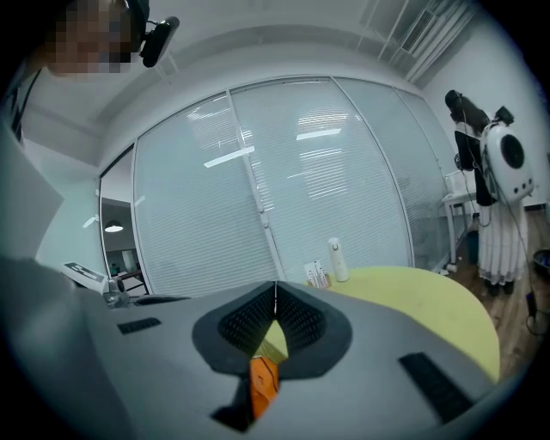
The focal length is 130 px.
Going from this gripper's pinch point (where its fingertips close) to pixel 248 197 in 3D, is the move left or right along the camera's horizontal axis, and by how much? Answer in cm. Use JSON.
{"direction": "left", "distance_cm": 15.8}

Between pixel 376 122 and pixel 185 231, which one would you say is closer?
pixel 185 231

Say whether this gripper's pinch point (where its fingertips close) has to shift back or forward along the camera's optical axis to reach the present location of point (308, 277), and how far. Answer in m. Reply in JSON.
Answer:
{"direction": "forward", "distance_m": 0.430}

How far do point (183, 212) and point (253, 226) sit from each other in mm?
481

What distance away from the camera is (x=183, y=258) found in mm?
714

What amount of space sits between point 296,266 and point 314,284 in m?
0.210

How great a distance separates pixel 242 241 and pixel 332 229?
0.539 meters

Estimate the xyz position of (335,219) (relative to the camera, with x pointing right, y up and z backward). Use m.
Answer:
(0.363, -0.014, -0.755)

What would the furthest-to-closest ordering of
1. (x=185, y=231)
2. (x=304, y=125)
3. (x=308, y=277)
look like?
(x=304, y=125), (x=185, y=231), (x=308, y=277)

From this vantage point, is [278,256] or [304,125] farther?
[304,125]

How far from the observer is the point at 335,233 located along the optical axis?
0.749 meters

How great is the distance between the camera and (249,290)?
0.294ft

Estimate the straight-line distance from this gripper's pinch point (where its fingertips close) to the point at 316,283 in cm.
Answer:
51.9

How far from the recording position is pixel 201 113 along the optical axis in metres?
0.802

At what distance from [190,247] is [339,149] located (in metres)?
1.190

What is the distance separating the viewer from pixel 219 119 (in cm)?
79.8

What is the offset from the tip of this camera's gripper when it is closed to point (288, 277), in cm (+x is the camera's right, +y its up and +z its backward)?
(7.6, -30.0, -61.5)

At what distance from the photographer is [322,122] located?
0.811m

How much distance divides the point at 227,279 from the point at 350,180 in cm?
100.5

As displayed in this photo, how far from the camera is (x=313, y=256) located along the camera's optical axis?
735 millimetres

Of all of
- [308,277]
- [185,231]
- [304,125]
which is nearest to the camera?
[308,277]

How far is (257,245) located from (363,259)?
0.691 meters

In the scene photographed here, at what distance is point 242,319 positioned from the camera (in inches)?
2.47

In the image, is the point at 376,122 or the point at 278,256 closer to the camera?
the point at 278,256

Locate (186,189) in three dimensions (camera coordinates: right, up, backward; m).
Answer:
(-0.594, 0.185, -0.749)

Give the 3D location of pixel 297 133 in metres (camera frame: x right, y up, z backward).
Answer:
(0.146, 0.578, -0.797)

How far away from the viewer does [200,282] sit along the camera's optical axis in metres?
0.705
